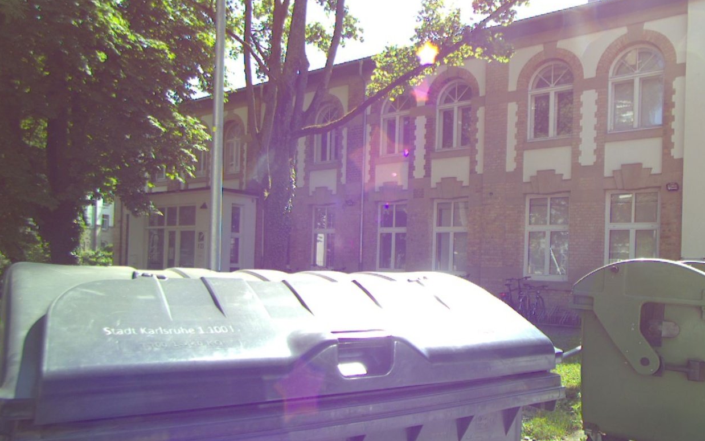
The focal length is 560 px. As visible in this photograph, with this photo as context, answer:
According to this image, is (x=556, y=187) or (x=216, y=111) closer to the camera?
(x=216, y=111)

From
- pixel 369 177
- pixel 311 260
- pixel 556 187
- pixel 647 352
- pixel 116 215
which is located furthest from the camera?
pixel 116 215

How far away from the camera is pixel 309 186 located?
2016cm

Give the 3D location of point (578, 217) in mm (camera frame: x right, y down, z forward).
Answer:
(5802, -59, 14281)

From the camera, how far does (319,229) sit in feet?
65.7

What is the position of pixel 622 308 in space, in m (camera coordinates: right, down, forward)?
(1.83, 0.57, 3.73)

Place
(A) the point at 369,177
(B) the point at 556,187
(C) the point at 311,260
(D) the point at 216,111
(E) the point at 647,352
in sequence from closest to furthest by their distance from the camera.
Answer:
(E) the point at 647,352 → (D) the point at 216,111 → (B) the point at 556,187 → (A) the point at 369,177 → (C) the point at 311,260

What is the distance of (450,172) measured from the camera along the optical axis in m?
16.7

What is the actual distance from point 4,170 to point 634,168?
14621mm

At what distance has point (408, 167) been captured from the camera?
57.7 ft

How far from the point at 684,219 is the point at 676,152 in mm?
1519

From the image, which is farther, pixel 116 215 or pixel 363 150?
pixel 116 215

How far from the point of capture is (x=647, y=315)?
367 centimetres

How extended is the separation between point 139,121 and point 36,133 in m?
8.67

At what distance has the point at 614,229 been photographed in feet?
47.3

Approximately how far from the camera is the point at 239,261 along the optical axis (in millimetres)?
21183

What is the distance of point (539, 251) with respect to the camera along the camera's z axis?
51.2 feet

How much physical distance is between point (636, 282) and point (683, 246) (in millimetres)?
10619

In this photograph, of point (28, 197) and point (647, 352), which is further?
point (28, 197)

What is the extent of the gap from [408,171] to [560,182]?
185 inches

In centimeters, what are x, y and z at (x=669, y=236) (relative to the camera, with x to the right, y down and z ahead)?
(745, 35, 1298)

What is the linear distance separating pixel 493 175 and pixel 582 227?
2.81m

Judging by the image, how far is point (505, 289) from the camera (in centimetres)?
1362
